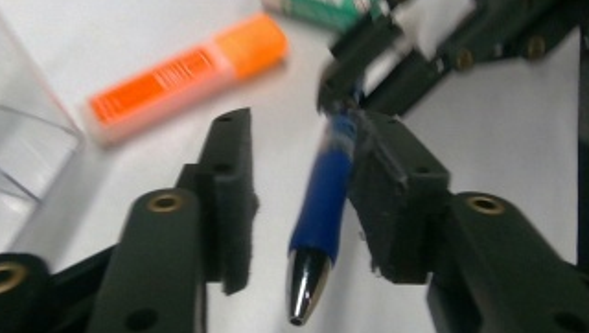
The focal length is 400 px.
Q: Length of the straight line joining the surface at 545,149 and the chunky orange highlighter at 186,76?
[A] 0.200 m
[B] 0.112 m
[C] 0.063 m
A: [A] 0.200 m
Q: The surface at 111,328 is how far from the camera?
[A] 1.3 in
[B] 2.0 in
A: [B] 2.0 in
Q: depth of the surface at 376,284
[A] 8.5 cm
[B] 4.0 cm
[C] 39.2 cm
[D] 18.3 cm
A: [D] 18.3 cm
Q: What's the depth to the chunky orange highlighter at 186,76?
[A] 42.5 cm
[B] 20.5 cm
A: [B] 20.5 cm
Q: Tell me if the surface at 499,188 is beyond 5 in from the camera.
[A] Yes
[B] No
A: [A] Yes
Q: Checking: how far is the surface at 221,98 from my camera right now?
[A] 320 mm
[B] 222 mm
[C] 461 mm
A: [B] 222 mm
